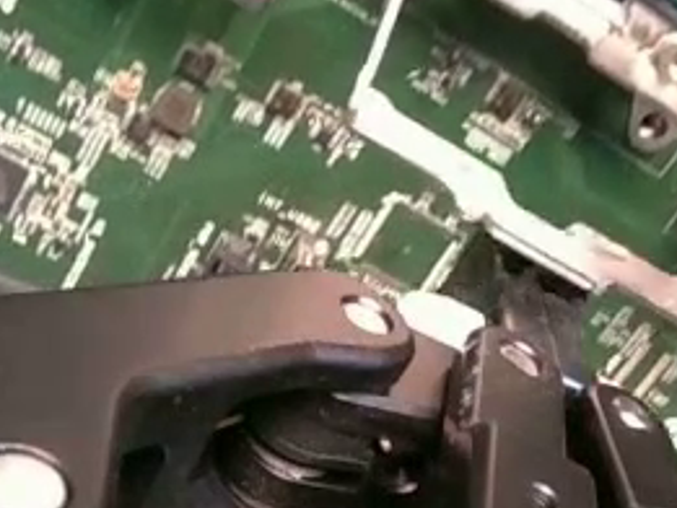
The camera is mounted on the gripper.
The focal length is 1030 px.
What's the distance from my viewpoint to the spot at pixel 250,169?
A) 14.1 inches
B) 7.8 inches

B)

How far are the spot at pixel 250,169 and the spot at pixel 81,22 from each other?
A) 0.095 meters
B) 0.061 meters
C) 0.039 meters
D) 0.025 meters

C)

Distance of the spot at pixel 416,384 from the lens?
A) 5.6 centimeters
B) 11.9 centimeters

B)

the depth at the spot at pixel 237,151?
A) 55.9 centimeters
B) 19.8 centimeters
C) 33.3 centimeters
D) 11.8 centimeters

B)

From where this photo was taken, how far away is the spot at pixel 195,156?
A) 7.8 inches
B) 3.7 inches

A)

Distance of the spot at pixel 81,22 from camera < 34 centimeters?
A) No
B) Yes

B)

